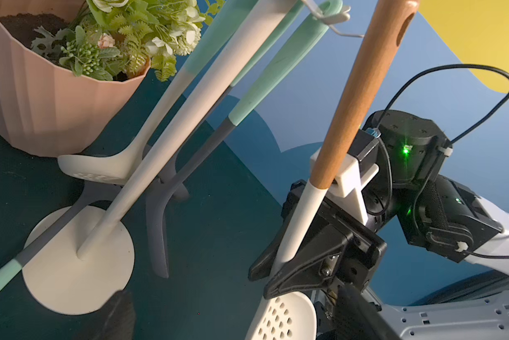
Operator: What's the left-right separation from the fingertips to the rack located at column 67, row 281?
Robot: left 208 mm
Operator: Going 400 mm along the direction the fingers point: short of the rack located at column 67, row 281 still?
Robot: no
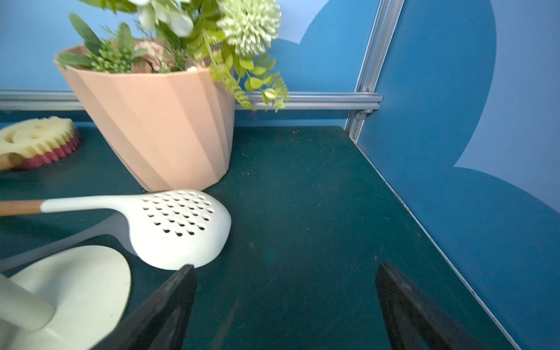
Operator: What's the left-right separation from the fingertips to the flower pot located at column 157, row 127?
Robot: left 149 mm
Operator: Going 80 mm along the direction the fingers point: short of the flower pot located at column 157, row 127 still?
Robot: yes
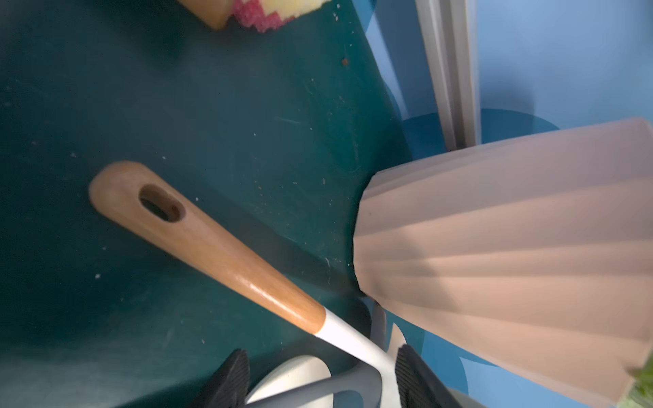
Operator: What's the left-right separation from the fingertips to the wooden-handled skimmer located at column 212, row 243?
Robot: left 48 mm
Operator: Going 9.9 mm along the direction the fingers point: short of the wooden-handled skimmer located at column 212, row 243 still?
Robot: yes
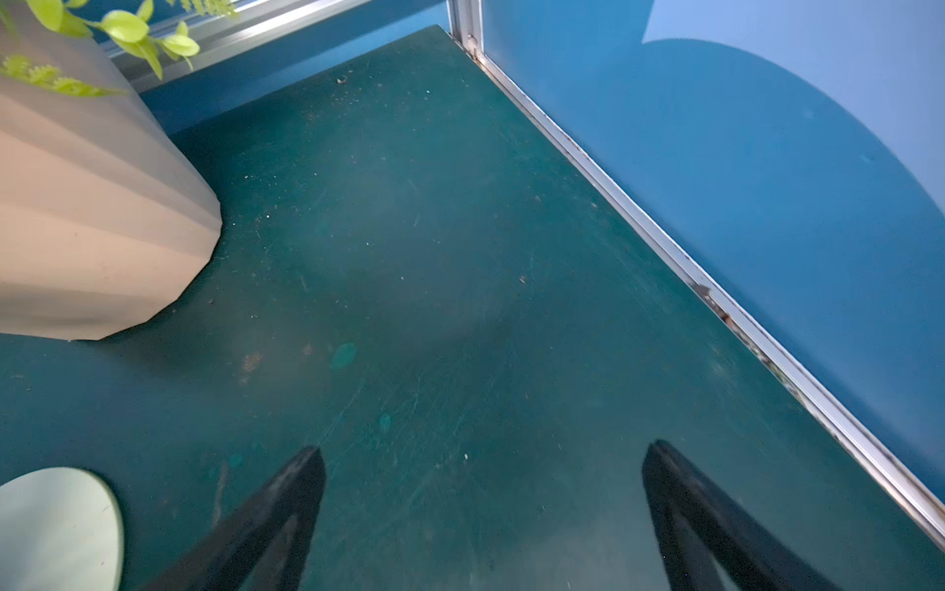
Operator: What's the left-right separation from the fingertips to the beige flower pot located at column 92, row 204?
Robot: left 229 mm
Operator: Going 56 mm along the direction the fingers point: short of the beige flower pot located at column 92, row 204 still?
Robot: yes
